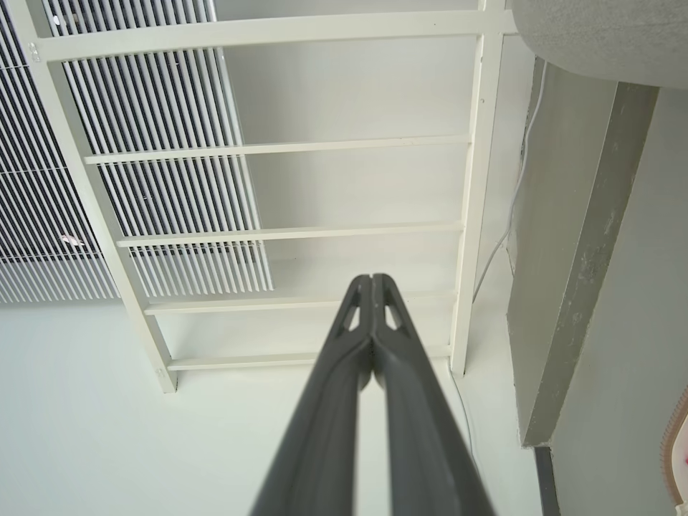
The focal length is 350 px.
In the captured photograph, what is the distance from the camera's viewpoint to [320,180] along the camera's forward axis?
1.019m

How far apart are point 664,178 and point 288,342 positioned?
0.957 meters

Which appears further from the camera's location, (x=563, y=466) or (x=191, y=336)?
(x=191, y=336)

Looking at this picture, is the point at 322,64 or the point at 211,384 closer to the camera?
the point at 322,64

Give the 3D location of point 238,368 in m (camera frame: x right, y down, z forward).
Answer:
(-0.318, 0.333, 1.076)

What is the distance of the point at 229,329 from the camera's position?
1.096 meters

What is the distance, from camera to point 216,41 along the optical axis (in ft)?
2.131

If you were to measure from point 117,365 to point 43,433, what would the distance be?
280 mm

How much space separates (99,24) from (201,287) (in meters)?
0.646

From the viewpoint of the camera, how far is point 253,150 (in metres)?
0.742

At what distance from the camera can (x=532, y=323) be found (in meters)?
0.869

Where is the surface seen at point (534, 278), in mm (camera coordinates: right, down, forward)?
(477, 51, 851)

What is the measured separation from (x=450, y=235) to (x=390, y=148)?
322 millimetres

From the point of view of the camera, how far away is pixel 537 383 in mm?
857

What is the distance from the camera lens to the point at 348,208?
105.7 cm

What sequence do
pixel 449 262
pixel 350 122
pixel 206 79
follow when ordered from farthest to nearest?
pixel 449 262 > pixel 350 122 > pixel 206 79

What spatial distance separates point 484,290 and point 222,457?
90.4cm

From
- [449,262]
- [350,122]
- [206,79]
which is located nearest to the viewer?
[206,79]

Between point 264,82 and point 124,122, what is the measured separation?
0.340 meters

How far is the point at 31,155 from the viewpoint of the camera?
36.21 inches

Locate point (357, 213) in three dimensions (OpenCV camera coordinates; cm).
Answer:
(4.2, -13.3, 106.3)

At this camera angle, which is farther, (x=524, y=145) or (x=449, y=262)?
(x=449, y=262)

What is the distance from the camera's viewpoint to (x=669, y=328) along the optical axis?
53.2 centimetres
